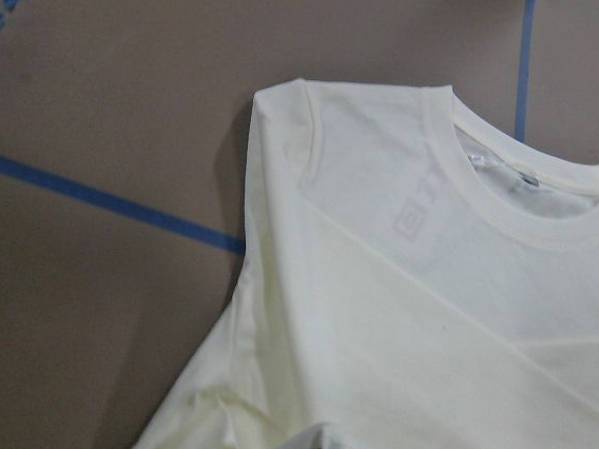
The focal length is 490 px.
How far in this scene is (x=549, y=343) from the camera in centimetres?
35.9

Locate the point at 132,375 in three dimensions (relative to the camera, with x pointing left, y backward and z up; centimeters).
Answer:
(9.4, -27.5, -8.5)

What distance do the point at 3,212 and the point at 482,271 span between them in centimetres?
31.9

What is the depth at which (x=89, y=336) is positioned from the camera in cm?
27.5

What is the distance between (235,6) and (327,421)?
0.995ft

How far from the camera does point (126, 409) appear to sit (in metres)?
0.269

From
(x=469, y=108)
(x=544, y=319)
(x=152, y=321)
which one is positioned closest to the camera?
(x=152, y=321)

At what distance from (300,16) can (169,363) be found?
28.1cm

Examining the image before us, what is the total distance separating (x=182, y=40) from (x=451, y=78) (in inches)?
8.84

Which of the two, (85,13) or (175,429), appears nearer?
(175,429)

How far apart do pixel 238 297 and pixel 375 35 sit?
0.826ft

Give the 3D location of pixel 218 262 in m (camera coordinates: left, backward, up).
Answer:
(0.051, -0.308, -0.024)

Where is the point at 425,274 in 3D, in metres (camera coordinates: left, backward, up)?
(-0.089, -0.348, -0.035)

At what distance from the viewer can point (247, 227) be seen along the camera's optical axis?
318 millimetres

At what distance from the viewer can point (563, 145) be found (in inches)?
16.97

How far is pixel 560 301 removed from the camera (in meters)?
0.373

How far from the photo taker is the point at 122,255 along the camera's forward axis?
0.294 metres

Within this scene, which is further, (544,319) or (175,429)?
(544,319)

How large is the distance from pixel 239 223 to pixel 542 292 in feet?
0.764

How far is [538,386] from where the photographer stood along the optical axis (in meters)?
0.344

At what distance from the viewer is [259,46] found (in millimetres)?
372

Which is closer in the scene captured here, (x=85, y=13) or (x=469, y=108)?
(x=85, y=13)

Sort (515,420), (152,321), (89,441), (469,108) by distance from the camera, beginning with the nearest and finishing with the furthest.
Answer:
(89,441) → (152,321) → (515,420) → (469,108)
